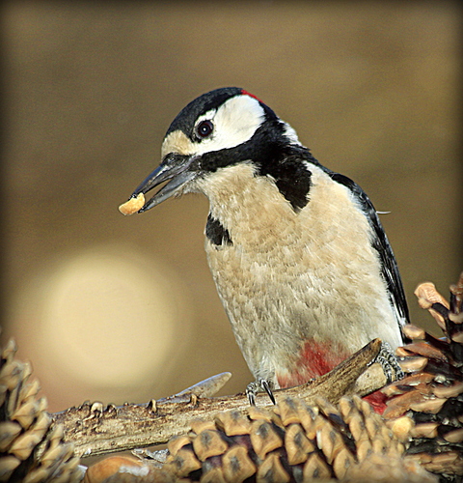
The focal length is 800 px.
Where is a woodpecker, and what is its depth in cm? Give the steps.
Pixel: (281, 238)
Edges: (194, 101), (350, 354)
Size in pixels = √((350 − 194)² + (354 − 101)²) = 297 px
Physical size ≈ 10.5 cm
Depth = focal length × physical size / size in pixels = 800 × 10.5 / 297 = 28.3 cm
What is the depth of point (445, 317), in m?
0.183
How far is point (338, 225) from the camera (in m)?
0.276
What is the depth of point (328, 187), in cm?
28.4
